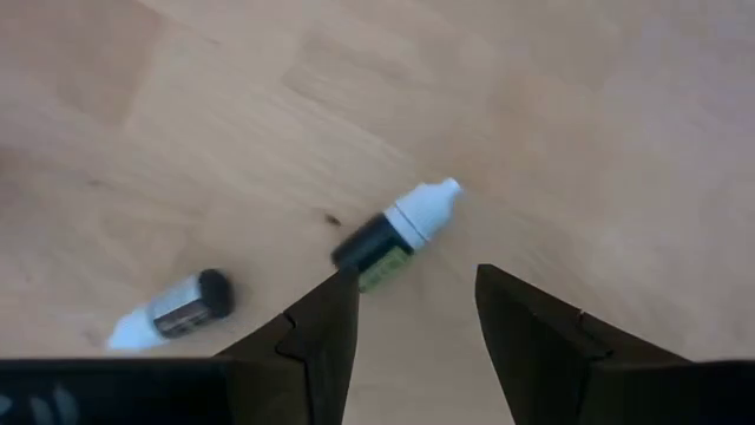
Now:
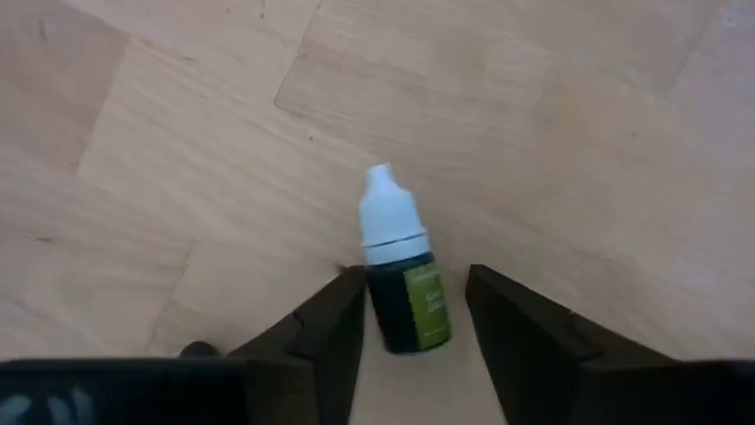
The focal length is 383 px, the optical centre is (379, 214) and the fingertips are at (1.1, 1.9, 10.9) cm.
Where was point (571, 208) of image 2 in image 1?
[518, 180]
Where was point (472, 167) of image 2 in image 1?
[442, 142]
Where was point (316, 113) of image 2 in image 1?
[316, 92]
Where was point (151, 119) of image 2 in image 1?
[183, 90]
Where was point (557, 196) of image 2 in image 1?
[507, 170]
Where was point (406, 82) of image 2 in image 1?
[390, 70]
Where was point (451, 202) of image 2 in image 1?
[424, 169]
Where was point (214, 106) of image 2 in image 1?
[234, 82]
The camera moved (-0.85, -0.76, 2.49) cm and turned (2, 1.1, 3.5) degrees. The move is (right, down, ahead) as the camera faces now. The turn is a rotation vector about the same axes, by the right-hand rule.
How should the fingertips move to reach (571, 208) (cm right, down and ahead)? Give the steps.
In image 1: (518, 180)
Lens distortion: small
Without the rotation = (518, 180) rotated by (-2, -1.1, -3.5) degrees = (507, 186)
Disparity in x = 507 - 571 = -64 px
Pixels from centre = 507 - 379 = 128 px
Depth = (focal length · move right - pixels from centre · move ahead) / disparity = (383 · (-0.85) - 128 · 2.49) / (-64) = (-325.55 - 318.72) / (-64) = -644.27 / (-64) = 10.1 cm
Right of the camera = (x - centre x) · depth / focal length = (571 - 379) · 10.1 / 383 = 5.1 cm
Down from the camera = (y - centre y) · depth / focal length = (208 - 214) · 10.1 / 383 = -0.2 cm
From the fingertips = (right, down, depth) - fingertips = (5.1, -0.2, 10.1) - (1.1, 1.9, 10.9) = (4.0, -2.1, -0.8) cm
Between the fingers? no
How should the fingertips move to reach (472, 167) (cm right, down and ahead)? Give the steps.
In image 1: (442, 142)
Lens distortion: small
Without the rotation = (442, 142) rotated by (-2, -1.1, -3.5) degrees = (430, 152)
Disparity in x = 430 - 472 = -42 px
Pixels from centre = 430 - 379 = 51 px
Depth = (focal length · move right - pixels from centre · move ahead) / disparity = (383 · (-0.85) - 51 · 2.49) / (-42) = (-325.55 - 126.99) / (-42) = -452.54 / (-42) = 10.8 cm
Right of the camera = (x - centre x) · depth / focal length = (472 - 379) · 10.8 / 383 = 2.6 cm
Down from the camera = (y - centre y) · depth / focal length = (167 - 214) · 10.8 / 383 = -1.3 cm
From the fingertips = (right, down, depth) - fingertips = (2.6, -1.3, 10.8) - (1.1, 1.9, 10.9) = (1.5, -3.2, -0.1) cm
Between the fingers? no
